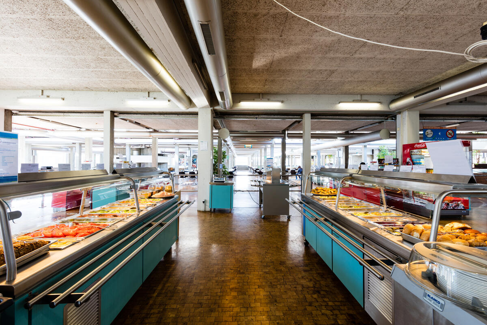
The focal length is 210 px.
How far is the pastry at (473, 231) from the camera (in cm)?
179.1
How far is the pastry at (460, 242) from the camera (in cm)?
148.7
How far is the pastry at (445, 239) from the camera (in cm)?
155.0
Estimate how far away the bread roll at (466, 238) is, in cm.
158.9
